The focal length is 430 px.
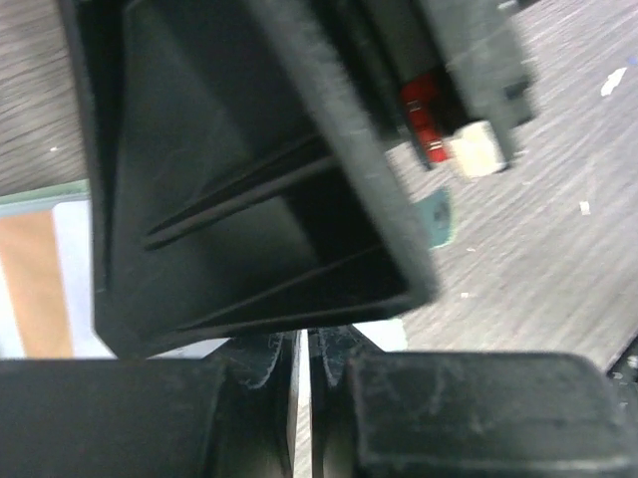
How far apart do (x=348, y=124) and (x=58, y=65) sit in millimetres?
138

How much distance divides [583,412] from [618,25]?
0.348m

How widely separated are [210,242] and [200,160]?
0.047ft

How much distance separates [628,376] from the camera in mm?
279

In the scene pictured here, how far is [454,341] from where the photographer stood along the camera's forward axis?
0.708ft

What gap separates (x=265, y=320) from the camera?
7.6cm

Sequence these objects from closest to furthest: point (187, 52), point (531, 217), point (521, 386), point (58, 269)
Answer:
point (521, 386), point (187, 52), point (58, 269), point (531, 217)

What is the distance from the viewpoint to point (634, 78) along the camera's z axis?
0.294 m

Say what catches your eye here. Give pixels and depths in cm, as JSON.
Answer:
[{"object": "banded card", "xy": [31, 284], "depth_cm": 13.7}]

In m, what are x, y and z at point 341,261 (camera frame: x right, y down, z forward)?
(0.003, 0.004, 0.068)

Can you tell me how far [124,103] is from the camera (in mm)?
67

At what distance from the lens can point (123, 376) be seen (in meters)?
0.033

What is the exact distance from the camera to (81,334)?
142mm

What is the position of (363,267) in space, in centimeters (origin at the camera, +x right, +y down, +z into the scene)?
(0.7, 0.4, 6.5)

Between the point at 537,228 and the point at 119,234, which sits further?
the point at 537,228

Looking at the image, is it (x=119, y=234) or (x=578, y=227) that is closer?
(x=119, y=234)

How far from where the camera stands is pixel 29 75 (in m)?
0.139

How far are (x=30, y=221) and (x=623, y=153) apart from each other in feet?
1.097
